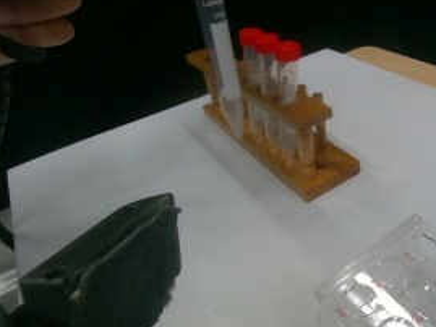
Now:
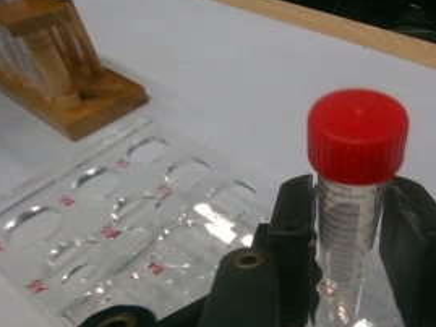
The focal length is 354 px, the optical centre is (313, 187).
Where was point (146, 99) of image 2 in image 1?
[358, 170]
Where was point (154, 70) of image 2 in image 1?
[360, 142]
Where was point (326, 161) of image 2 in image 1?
on the gripper
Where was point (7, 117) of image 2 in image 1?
[256, 175]
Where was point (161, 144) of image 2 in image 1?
[432, 243]
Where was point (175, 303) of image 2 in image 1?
out of view
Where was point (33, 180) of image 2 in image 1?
[283, 232]
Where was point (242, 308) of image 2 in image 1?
on the gripper
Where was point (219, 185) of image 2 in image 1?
out of view
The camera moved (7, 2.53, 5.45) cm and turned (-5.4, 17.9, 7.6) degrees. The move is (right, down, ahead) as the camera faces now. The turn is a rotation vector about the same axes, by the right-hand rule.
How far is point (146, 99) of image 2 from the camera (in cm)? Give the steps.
Same point in image 1: (358, 170)
Lens distortion: small
With the camera's turn undone = (358, 170) rotated by (5.4, -17.9, -7.6) degrees = (242, 137)
Shift in x = 242 − 146 = 96 px
Pixels from centre = 242 − 313 = -71 px
Depth = (focal length × move right − pixels from centre × move ahead) ÷ shift = (354 × 7 − (-71) × 5.45) ÷ 96 = (2478 − (-386.95)) ÷ 96 = 2864.95 ÷ 96 = 29.8 cm
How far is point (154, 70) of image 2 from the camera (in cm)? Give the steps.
Same point in image 1: (360, 142)
Lens distortion: small
With the camera's turn undone = (360, 142) rotated by (5.4, -17.9, -7.6) degrees = (240, 108)
Shift in x = 240 − 154 = 86 px
Pixels from centre = 240 − 313 = -73 px
Depth = (focal length × move right − pixels from centre × move ahead) ÷ shift = (354 × 7 − (-73) × 5.45) ÷ 86 = (2478 − (-397.85)) ÷ 86 = 2875.85 ÷ 86 = 33.4 cm
